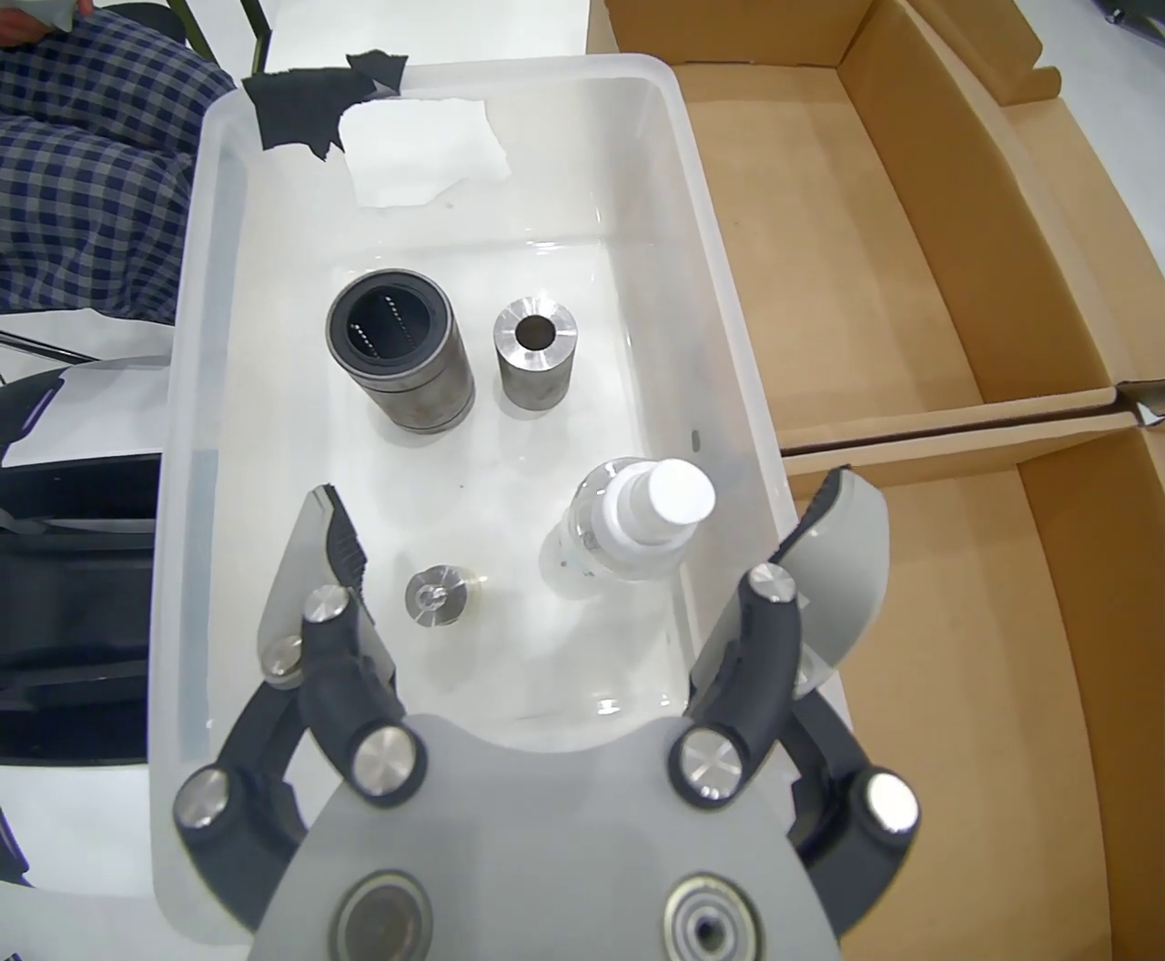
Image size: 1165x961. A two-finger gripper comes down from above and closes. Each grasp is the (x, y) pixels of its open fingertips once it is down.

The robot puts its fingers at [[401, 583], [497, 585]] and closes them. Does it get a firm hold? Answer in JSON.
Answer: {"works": true}

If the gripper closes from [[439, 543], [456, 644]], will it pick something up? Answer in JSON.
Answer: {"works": false, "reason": "blocked"}

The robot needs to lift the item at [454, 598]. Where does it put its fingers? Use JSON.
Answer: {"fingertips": [[404, 570], [491, 617]]}

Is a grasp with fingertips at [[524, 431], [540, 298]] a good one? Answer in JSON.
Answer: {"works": true}

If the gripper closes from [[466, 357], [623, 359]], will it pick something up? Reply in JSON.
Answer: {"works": false, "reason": "blocked"}

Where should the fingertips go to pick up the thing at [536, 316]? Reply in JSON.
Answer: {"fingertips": [[493, 309], [592, 412]]}

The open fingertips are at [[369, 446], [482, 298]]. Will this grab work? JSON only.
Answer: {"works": true}

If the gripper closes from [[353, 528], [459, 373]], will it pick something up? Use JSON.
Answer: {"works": false, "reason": "finger_hits_object"}

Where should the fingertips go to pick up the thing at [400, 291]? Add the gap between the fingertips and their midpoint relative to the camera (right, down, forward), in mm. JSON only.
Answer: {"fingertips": [[339, 397], [478, 318]], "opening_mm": 73, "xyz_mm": [-73, -50, 203]}

